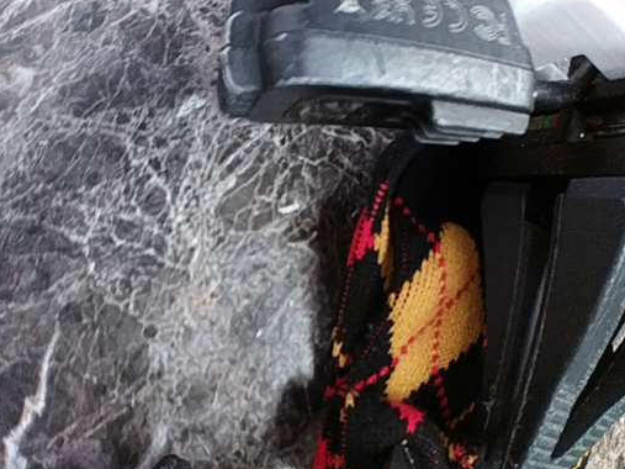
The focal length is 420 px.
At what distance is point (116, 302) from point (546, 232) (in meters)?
0.107

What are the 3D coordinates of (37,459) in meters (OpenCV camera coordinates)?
(-0.068, 0.056, 0.079)

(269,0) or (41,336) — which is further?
(41,336)

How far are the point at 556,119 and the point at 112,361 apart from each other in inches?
4.96

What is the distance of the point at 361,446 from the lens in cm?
9.0

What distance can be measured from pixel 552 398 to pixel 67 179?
0.421 feet

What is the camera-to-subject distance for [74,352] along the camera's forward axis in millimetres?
89

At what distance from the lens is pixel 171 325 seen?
0.099m

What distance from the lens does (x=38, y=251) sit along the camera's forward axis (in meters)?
0.090

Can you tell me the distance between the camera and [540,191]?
0.095 m

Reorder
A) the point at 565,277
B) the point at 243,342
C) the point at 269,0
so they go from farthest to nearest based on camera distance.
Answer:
the point at 243,342 > the point at 565,277 > the point at 269,0

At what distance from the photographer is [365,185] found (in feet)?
0.416

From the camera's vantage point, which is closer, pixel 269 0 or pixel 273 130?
pixel 269 0

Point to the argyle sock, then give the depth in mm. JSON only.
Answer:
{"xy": [414, 321], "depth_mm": 101}

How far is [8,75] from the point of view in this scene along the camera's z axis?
0.308 ft

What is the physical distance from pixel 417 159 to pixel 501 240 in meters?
0.031

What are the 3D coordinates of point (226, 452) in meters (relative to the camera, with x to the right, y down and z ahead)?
(-0.021, 0.056, 0.097)

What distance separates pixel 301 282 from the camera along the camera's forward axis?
0.113 meters
